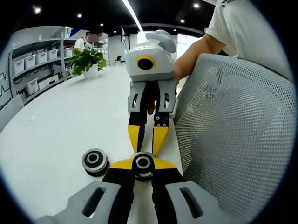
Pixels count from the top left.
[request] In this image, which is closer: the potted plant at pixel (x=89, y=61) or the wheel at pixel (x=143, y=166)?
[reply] The wheel
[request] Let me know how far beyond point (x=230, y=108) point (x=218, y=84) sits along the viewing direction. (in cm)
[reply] About 3.4 cm
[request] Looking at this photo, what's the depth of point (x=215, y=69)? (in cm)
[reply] About 16.4 cm
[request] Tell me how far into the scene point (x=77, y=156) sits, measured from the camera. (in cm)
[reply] About 13.5 cm
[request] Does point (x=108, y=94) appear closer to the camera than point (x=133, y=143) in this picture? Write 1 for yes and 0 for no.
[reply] 0
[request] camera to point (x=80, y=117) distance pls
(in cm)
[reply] About 23.9 cm
